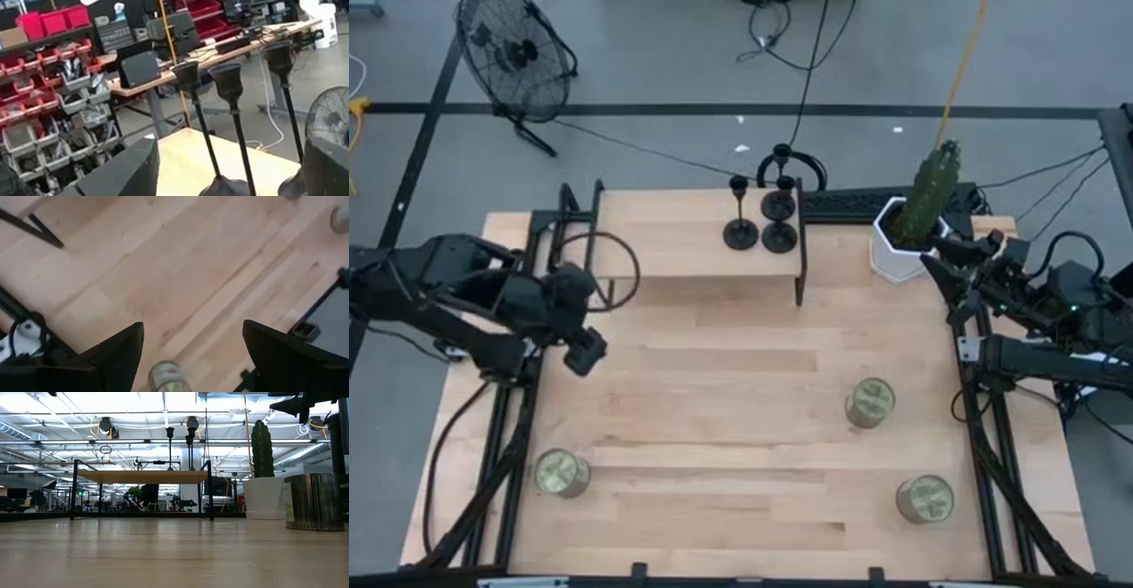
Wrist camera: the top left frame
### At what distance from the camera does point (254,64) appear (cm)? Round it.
480 cm

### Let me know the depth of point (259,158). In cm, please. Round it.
53 cm

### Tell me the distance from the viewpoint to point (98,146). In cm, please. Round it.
244 cm

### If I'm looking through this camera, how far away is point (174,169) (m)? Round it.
0.58 m

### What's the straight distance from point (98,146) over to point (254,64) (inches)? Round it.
113 in

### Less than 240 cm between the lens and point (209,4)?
no

